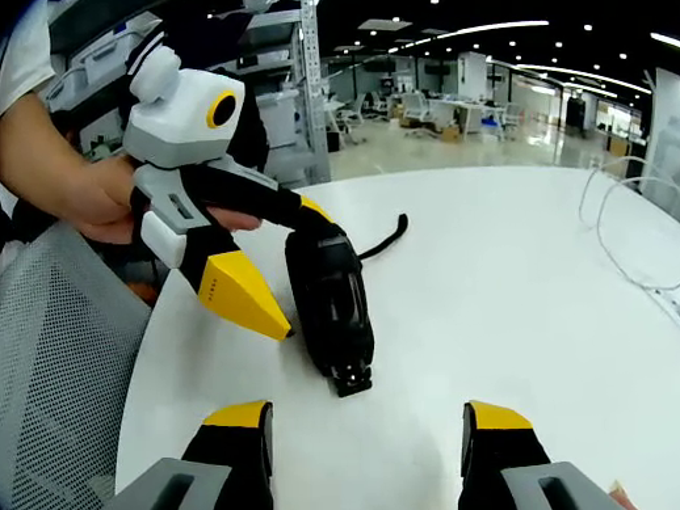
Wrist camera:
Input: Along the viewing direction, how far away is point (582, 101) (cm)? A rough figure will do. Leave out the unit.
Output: 333
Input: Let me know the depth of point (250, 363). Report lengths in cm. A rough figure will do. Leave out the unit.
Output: 20
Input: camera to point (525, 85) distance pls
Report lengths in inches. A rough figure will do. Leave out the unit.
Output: 151
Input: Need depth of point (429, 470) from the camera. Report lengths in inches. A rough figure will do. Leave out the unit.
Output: 5
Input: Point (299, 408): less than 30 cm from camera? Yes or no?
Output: yes
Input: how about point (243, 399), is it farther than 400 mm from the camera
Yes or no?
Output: no
